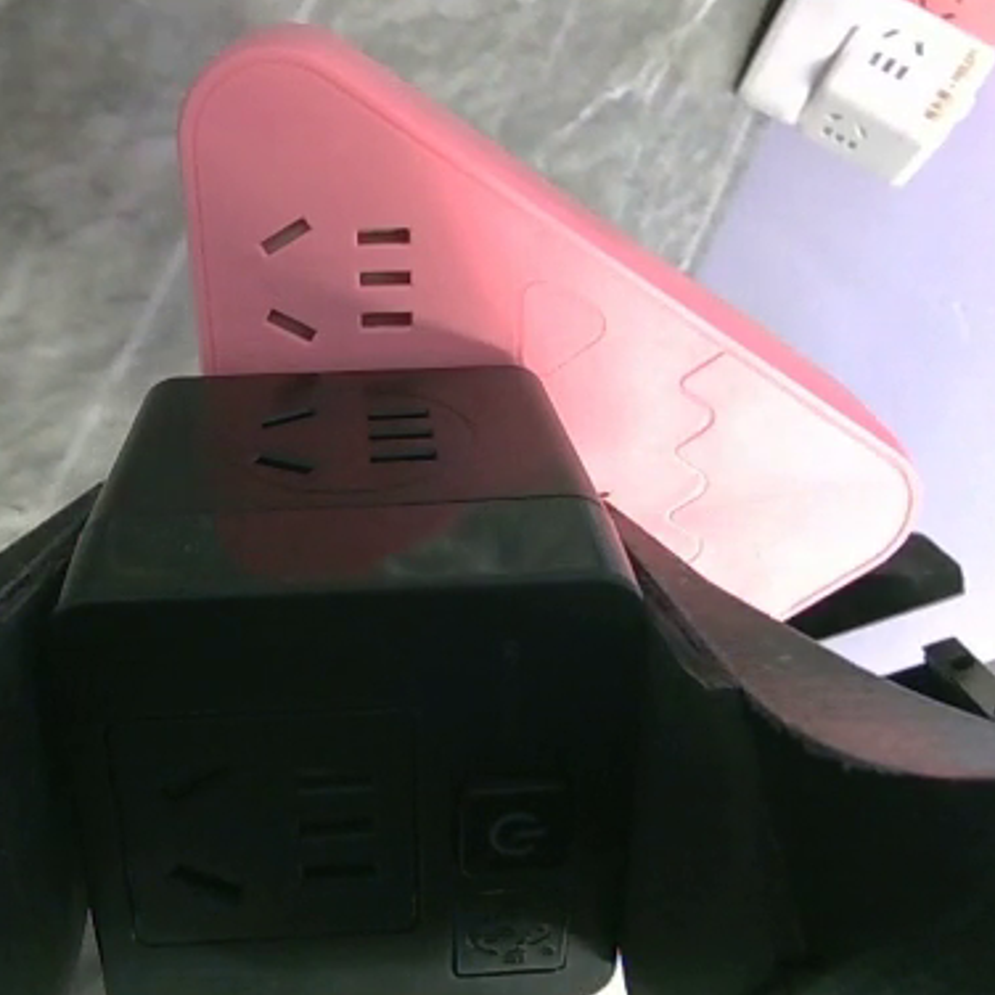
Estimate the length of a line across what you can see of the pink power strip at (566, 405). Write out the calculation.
Real size ≈ 12.8 cm
Edge pixels: (181, 140), (833, 589)
Size in the image = √((833 − 181)² + (589 − 140)²) = 792 px
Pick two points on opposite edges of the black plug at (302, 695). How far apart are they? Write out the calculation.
Real size ≈ 5.5 cm
Edge pixels: (63, 704), (637, 684)
Size in the image = √((637 − 63)² + (704 − 684)²) = 574 px
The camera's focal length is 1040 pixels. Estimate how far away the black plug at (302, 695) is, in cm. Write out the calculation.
Distance from the camera = focal length × real size / size in the image = 1040 × 5.5 / 574 = 10.0 cm
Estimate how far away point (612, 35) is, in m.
0.37
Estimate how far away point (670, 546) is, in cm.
17.0
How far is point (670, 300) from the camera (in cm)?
15.4
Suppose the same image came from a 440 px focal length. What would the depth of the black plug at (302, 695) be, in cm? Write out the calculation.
Distance from the camera = focal length × real size / size in the image = 440 × 5.5 / 574 = 4.2 cm
